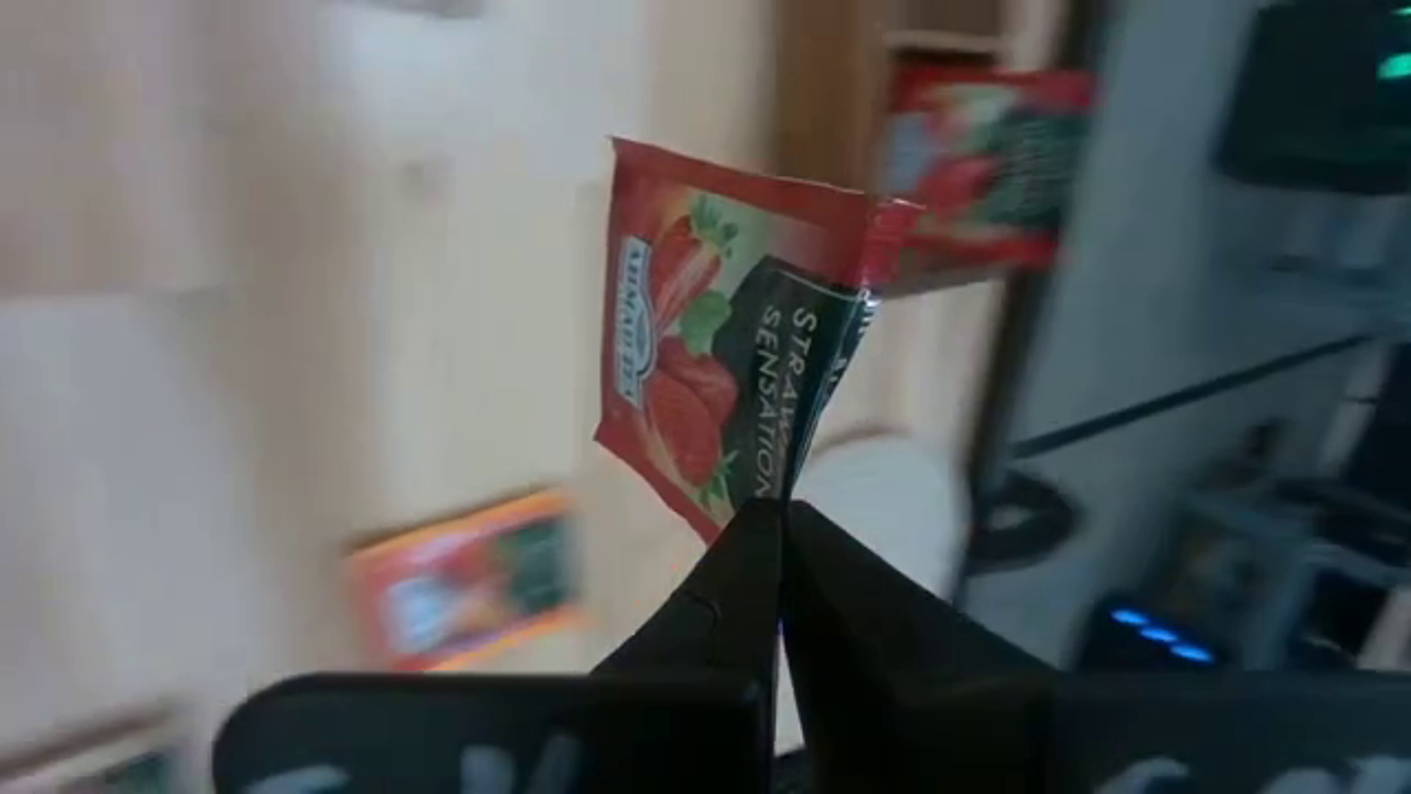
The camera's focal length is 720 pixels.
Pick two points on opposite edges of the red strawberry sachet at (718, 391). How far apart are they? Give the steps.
Actual span ≈ 6.3 cm
Edges: (690, 522), (766, 177)
Span in the image = √((766 - 690)² + (522 - 177)²) = 353 px
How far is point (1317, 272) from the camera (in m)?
2.717
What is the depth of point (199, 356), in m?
0.192
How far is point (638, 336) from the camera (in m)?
0.139
